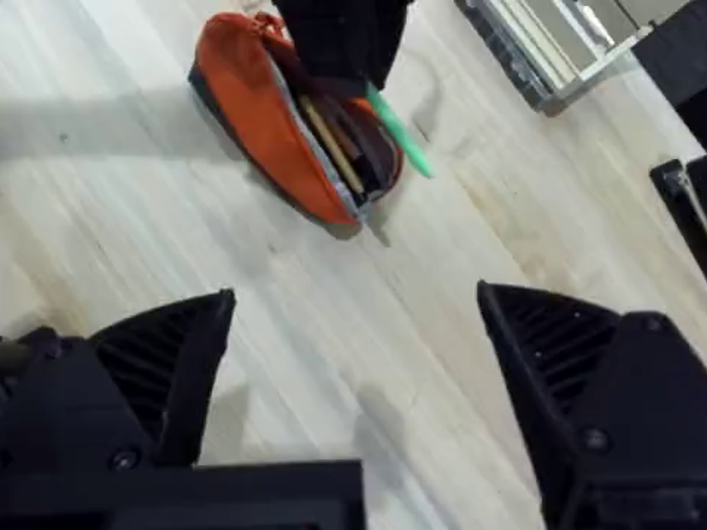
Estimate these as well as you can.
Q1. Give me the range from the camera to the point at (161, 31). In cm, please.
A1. 54.4 centimeters

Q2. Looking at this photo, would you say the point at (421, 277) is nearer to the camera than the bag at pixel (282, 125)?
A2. nope

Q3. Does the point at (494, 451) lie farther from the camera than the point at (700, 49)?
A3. nope

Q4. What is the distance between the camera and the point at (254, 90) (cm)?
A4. 48.2 centimeters

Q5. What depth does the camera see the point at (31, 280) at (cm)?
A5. 46.9 centimeters

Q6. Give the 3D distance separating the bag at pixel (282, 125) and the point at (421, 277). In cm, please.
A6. 20.8 centimeters

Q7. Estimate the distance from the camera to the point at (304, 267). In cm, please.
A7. 52.8 centimeters

